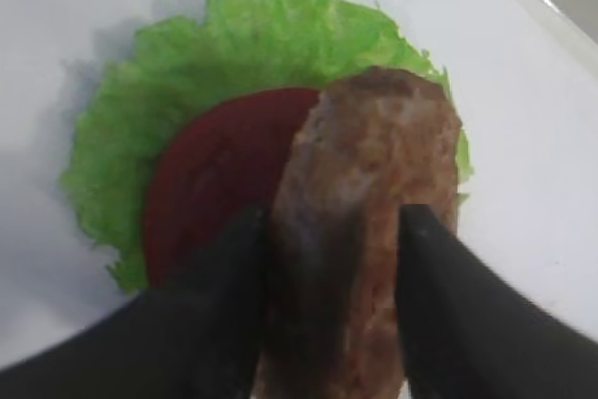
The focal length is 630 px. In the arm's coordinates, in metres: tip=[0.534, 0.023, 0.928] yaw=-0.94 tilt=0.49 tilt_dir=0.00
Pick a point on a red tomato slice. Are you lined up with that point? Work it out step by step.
Red tomato slice: pixel (222, 164)
Spot straight below the gripper: (335, 252)
Gap right in the picture ≈ -0.014 m
Gap up in the picture ≈ 0.014 m
Picture right, in the arm's axes = (cos(yaw), sin(yaw)) = (cos(-0.94), sin(-0.94)) = (0.590, -0.808)
Picture up, in the arm's axes = (-sin(yaw), cos(yaw)) = (0.808, 0.590)
Move = gap right × picture right + gap up × picture up = -0.014 × (0.590, -0.808) + 0.014 × (0.808, 0.590) = (0.003, 0.020) m
New position = tip + move = (0.534, 0.023) + (0.003, 0.020) = (0.537, 0.043) m
Length of the move = √(0.003² + 0.020²) = 0.02022 m
Lined up (within 0.02 m)? 0.02022 ≥ 0.02, so no
